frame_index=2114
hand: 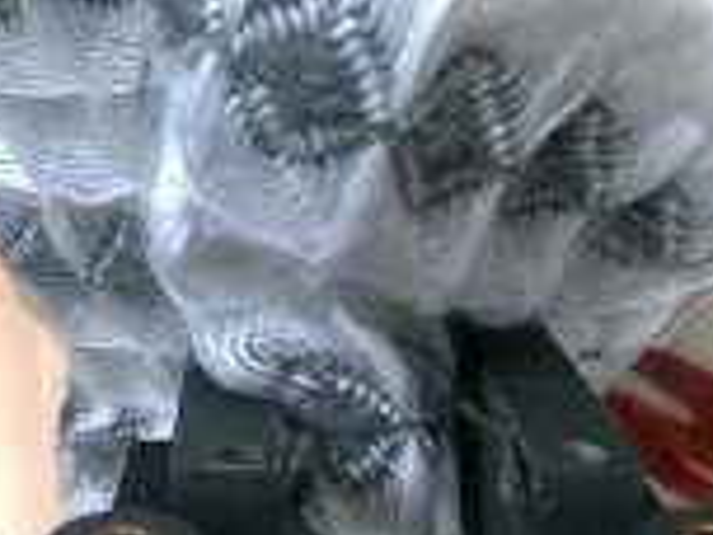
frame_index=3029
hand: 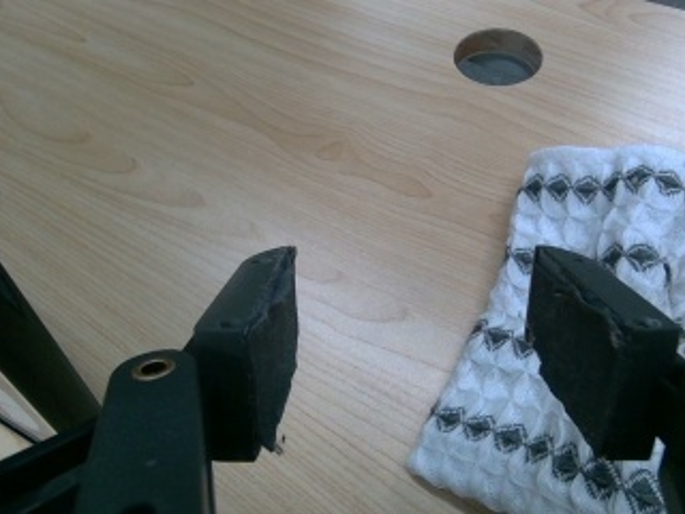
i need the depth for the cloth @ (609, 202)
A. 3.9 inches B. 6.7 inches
B.

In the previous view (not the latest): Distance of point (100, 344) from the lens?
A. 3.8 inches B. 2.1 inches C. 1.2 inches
A.

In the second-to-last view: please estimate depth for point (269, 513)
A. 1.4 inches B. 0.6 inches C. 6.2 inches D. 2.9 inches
D.

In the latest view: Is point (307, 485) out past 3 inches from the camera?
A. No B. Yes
B.

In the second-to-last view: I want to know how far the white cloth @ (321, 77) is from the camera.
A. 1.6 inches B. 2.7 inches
B.

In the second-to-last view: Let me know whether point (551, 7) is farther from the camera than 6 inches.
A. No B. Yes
A.

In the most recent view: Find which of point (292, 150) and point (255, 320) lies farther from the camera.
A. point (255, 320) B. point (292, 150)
B.

